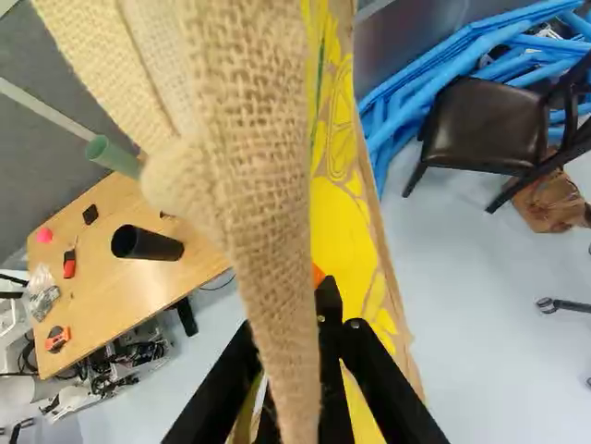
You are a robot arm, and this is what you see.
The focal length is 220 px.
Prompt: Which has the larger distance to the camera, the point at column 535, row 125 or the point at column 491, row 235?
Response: The point at column 491, row 235

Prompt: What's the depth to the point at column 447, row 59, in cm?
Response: 115.1cm

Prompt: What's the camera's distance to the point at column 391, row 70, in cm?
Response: 115.4cm

